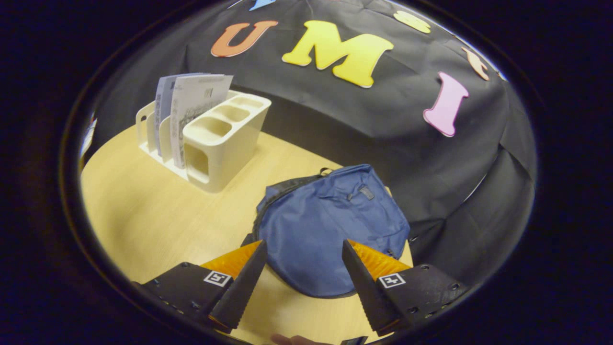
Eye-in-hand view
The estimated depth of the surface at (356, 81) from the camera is 38.7 centimetres.
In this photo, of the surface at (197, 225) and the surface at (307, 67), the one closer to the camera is the surface at (197, 225).
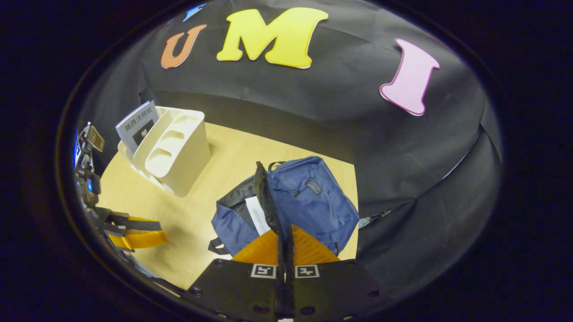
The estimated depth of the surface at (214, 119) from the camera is 56.7 centimetres.
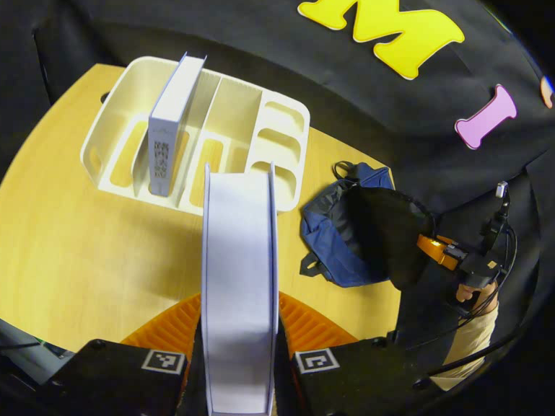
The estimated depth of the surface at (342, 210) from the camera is 56.6 centimetres.
